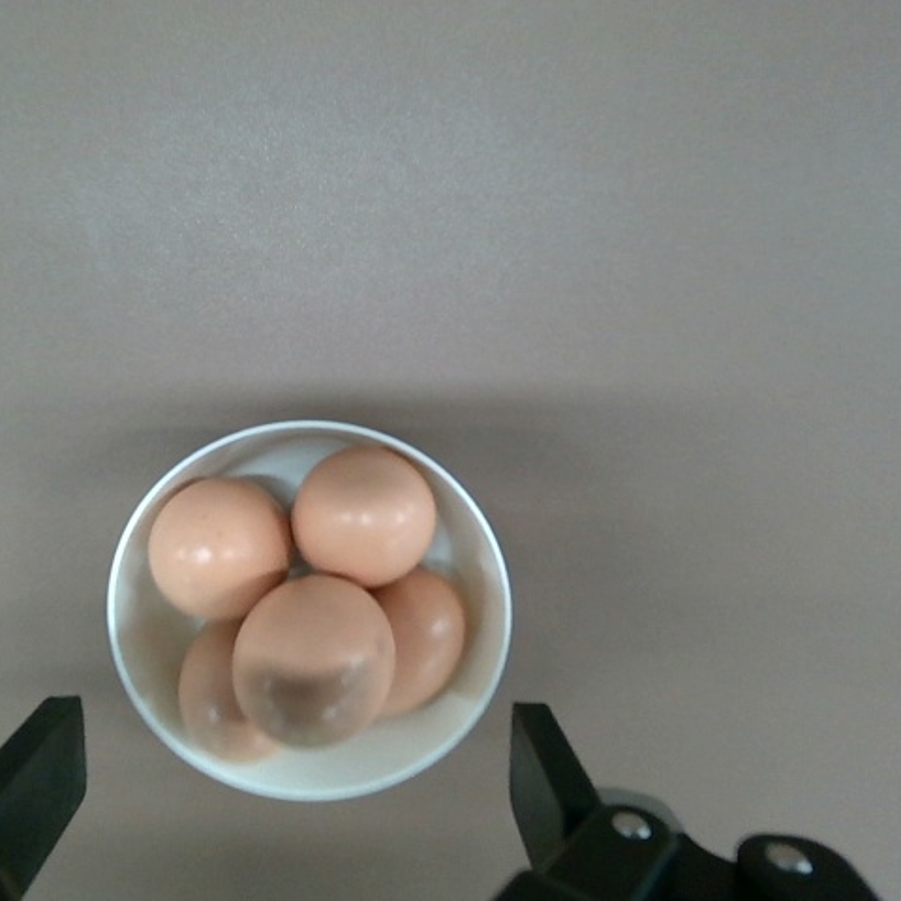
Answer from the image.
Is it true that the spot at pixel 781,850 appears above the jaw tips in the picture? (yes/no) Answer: No.
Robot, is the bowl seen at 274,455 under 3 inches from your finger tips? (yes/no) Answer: no
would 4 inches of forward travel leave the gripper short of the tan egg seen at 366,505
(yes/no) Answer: no
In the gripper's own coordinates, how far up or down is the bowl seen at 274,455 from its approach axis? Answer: Go 2.0 inches up.
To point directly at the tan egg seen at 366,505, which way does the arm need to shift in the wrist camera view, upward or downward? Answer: Should be up.
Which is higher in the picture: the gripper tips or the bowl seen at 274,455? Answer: In the picture, the bowl seen at 274,455 appears higher than the gripper tips.
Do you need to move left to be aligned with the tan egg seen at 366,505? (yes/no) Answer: no
